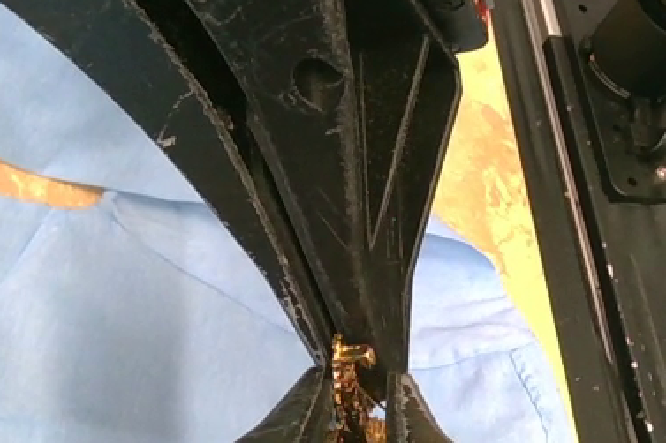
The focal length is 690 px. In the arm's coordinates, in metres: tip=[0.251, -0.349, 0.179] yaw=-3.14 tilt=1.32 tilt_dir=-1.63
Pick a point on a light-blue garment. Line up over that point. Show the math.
Light-blue garment: at (27, 355)
Going straight down, the gripper lands at: (360, 385)
Gap right in the picture ≈ -0.108 m
Gap up in the picture ≈ 0.051 m
Picture right, in the arm's axes = (cos(yaw), sin(yaw)) = (cos(-3.14), sin(-3.14)) = (-1.000, -0.002)
Picture up, in the arm's axes = (-sin(yaw), cos(yaw)) = (0.002, -1.000)
Move = gap right × picture right + gap up × picture up = -0.108 × (-1.000, -0.002) + 0.051 × (0.002, -1.000) = (0.108, -0.051) m
Target = tip + move = (0.251, -0.349) + (0.108, -0.051) = (0.359, -0.400) m
Length of the move = √(0.108² + (-0.051)²) = 0.119 m
Already lined up (within 0.02 m)? 0.119 ≥ 0.02, so no
